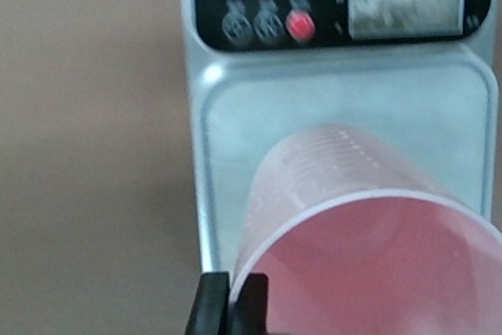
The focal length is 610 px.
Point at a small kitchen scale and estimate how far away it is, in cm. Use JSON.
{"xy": [362, 32], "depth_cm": 28.5}
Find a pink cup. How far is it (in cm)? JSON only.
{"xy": [385, 270], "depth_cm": 22.3}
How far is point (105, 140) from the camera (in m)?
0.31
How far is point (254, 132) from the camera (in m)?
0.29
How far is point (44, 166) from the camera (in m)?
0.31
